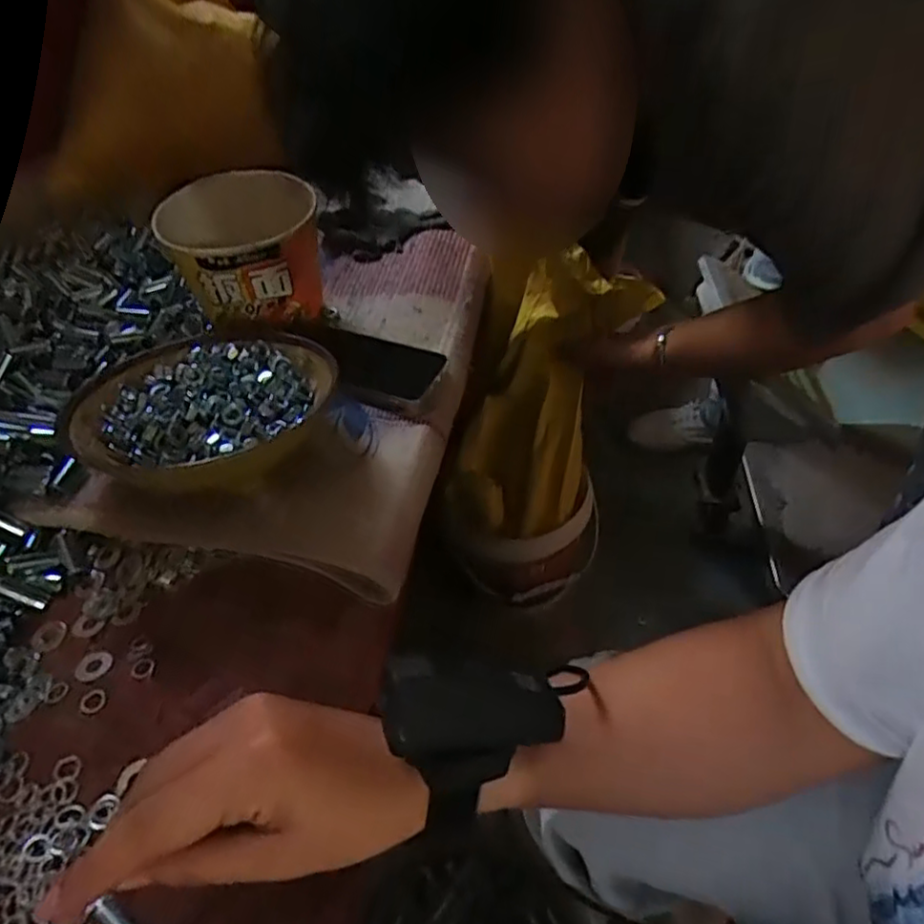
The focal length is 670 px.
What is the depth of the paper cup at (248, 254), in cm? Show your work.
Opposite edges: (153, 234), (318, 234)
Physical span ≈ 15.7 cm
Span in pixels = 318 - 153 = 165 px
Depth = focal length * physical span / span in pixels = 670 * 15.7 / 165 = 63.8 cm
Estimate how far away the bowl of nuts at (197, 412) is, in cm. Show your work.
Opposite edges: (64, 410), (325, 410)
Physical span ≈ 20.3 cm
Span in pixels = 325 - 64 = 261 px
Depth = focal length * physical span / span in pixels = 670 * 20.3 / 261 = 52.1 cm
